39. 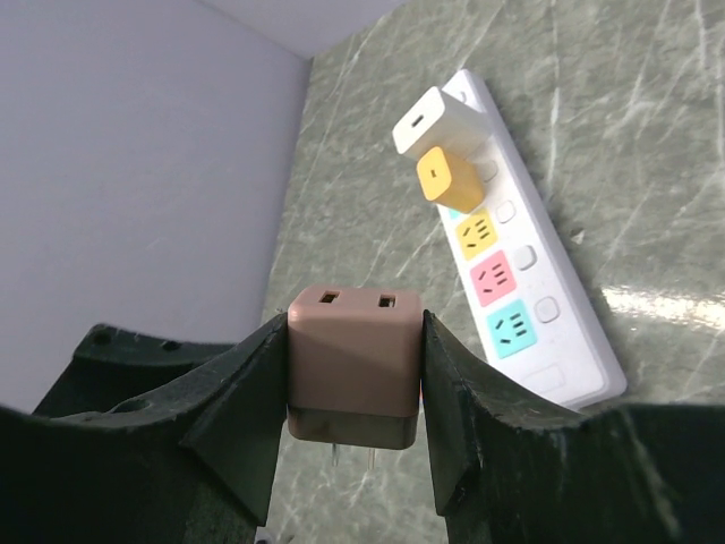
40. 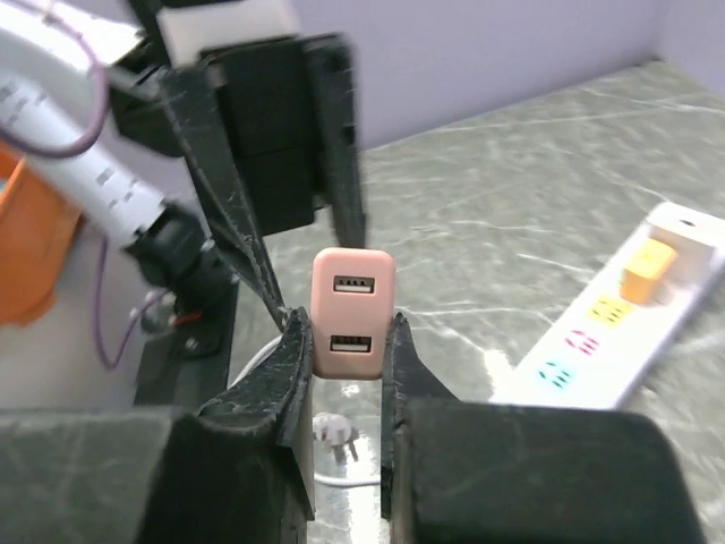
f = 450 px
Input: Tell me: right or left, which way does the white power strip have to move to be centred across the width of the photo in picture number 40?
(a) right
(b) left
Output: (b)
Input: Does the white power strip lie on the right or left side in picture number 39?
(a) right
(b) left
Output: (a)
